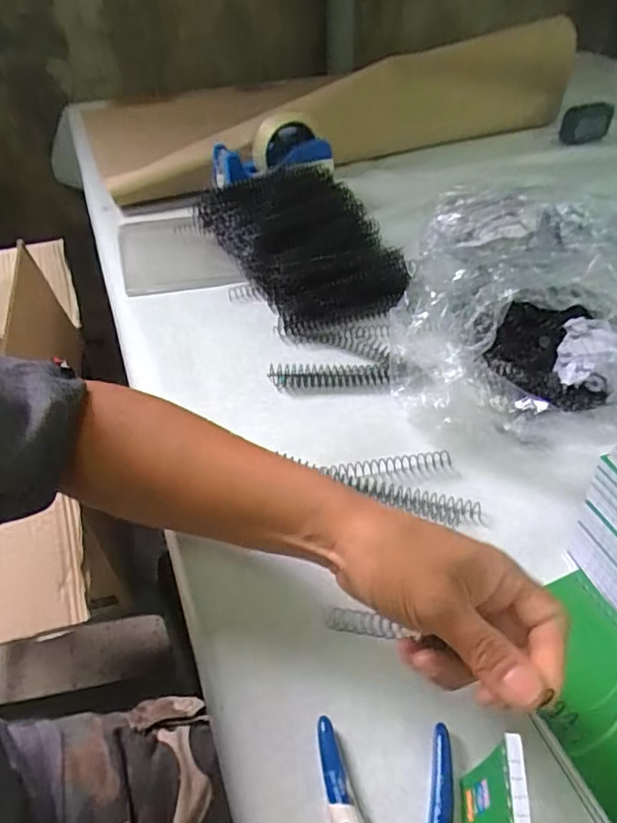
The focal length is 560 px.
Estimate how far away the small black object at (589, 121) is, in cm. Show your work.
Endpoints: (560, 122), (611, 122)
True size ≈ 8.3 cm
Size in the image = 611 - 560 = 51 px
Depth = focal length · true size / size in the image = 560 · 8.3 / 51 = 91.1 cm
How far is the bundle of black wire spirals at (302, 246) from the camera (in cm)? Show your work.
Endpoints: (251, 176), (370, 317)
True size ≈ 20.7 cm
Size in the image = √((370 - 251)² + (317 - 176)²) = 185 px
Depth = focal length · true size / size in the image = 560 · 20.7 / 185 = 62.7 cm
